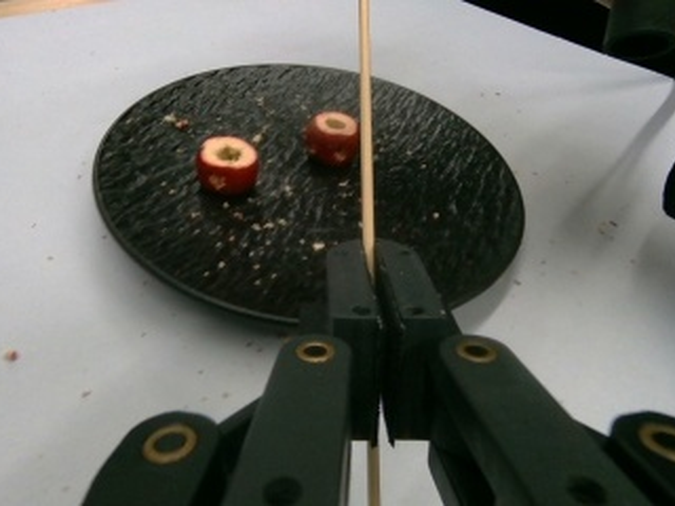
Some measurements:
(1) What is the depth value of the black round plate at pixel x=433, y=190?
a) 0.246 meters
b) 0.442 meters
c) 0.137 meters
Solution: a
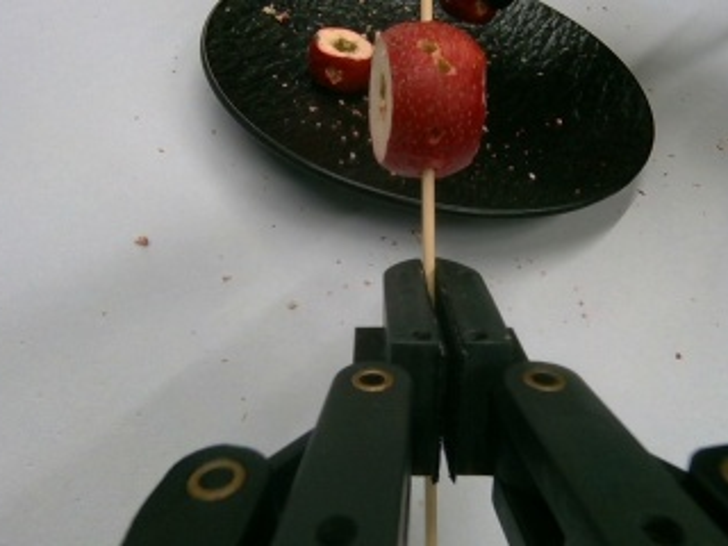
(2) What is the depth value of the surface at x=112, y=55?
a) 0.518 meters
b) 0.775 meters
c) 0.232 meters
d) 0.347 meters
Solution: c
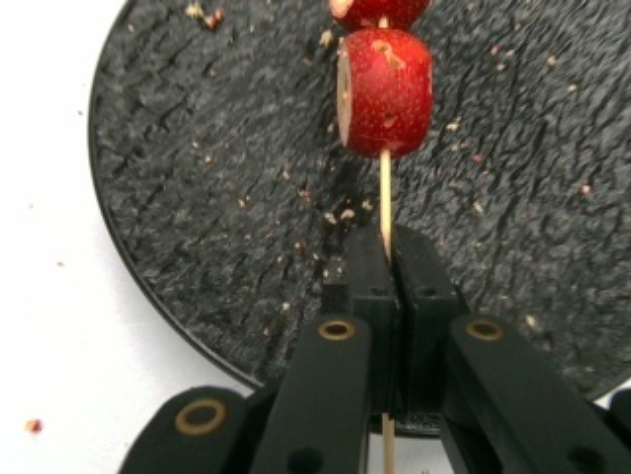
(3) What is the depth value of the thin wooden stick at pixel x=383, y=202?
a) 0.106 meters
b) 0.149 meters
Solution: a
